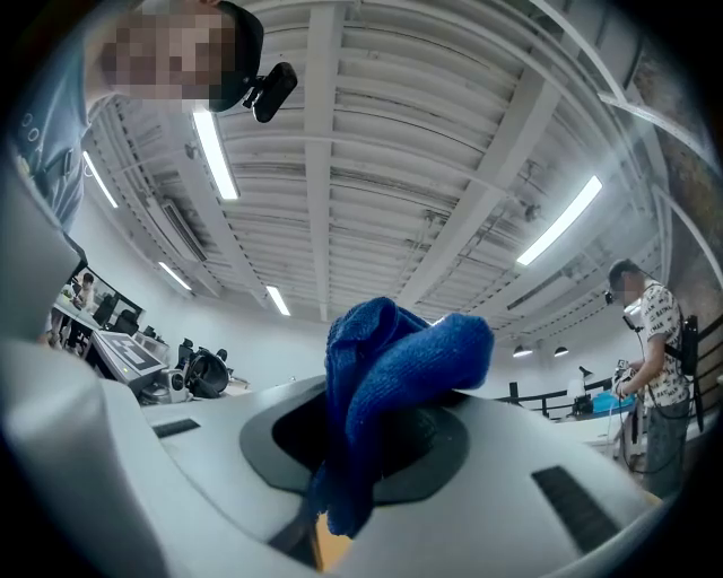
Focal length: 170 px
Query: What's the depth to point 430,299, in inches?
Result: 123.3
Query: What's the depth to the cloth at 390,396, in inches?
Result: 2.6
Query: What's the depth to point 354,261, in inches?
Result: 100.0
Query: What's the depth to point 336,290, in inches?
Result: 130.4
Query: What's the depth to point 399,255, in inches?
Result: 91.8
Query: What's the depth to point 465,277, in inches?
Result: 97.7
